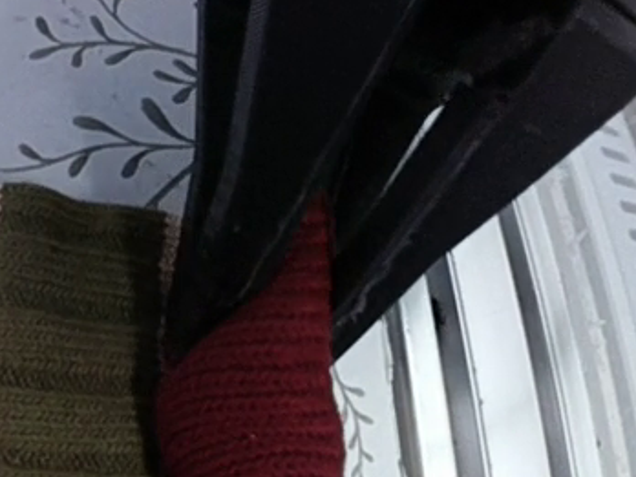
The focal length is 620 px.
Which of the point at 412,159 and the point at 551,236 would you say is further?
the point at 551,236

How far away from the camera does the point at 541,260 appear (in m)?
0.166

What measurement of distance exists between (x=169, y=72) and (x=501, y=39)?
84 millimetres

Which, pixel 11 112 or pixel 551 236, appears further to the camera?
pixel 551 236

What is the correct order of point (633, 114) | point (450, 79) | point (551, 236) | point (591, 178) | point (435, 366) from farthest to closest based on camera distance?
point (633, 114), point (591, 178), point (551, 236), point (435, 366), point (450, 79)

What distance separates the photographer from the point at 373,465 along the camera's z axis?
11.9 cm

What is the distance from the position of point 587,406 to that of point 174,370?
0.371 ft

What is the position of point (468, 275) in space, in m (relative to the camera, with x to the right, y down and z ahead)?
(0.037, 0.009, 0.151)

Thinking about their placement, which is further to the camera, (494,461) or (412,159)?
(494,461)

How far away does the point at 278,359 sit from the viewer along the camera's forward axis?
8.7 centimetres

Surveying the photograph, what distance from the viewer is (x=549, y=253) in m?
0.168

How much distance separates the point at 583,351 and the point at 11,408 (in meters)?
0.141

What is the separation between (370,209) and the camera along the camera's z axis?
9.1cm

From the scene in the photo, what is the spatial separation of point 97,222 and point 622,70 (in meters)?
0.088

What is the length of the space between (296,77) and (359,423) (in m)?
0.075

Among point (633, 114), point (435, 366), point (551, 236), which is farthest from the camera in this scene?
point (633, 114)

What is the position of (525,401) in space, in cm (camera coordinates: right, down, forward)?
(5.1, 3.9, 14.3)

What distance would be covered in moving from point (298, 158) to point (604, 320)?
0.420ft

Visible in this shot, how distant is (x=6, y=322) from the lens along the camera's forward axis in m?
0.088

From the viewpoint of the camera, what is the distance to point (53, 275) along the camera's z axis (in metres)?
0.095

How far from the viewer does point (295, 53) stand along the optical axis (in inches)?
2.80

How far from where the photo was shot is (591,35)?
74 mm

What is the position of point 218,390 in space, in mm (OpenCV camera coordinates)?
(-14, 22, 86)
